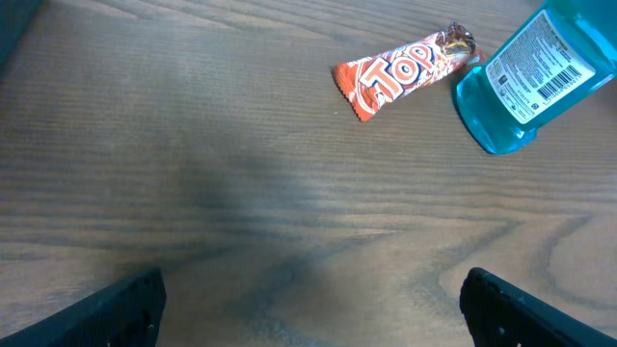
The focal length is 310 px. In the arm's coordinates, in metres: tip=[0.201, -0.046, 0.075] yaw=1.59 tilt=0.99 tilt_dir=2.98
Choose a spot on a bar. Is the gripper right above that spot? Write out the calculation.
Bar: pixel (405, 75)
Where the gripper would land: (266, 312)
Gap right in the picture ≈ 0.099 m
Gap up in the picture ≈ 0.183 m
Picture right, in the arm's axes = (cos(yaw), sin(yaw)) = (cos(1.59), sin(1.59)) = (-0.019, 1.000)
Picture up, in the arm's axes = (-sin(yaw), cos(yaw)) = (-1.000, -0.019)
Move = gap right · picture right + gap up · picture up = 0.099 · (-0.019, 1.000) + 0.183 · (-1.000, -0.019) = (-0.185, 0.096) m
New position = tip + move = (0.201, -0.046) + (-0.185, 0.096) = (0.016, 0.050) m
Distance to move = √((-0.185)² + 0.096²) = 0.208 m
Lined up (within 0.02 m)? 0.208 ≥ 0.02, so no
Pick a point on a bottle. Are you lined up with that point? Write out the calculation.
Bottle: pixel (530, 77)
Where the gripper would land: (266, 312)
Gap right in the picture ≈ 0.167 m
Gap up in the picture ≈ 0.153 m
Picture right, in the arm's axes = (cos(yaw), sin(yaw)) = (cos(1.59), sin(1.59)) = (-0.019, 1.000)
Picture up, in the arm's axes = (-sin(yaw), cos(yaw)) = (-1.000, -0.019)
Move = gap right · picture right + gap up · picture up = 0.167 · (-0.019, 1.000) + 0.153 · (-1.000, -0.019) = (-0.156, 0.164) m
New position = tip + move = (0.201, -0.046) + (-0.156, 0.164) = (0.045, 0.118) m
Distance to move = √((-0.156)² + 0.164²) = 0.226 m
Lined up (within 0.02 m)? 0.226 ≥ 0.02, so no
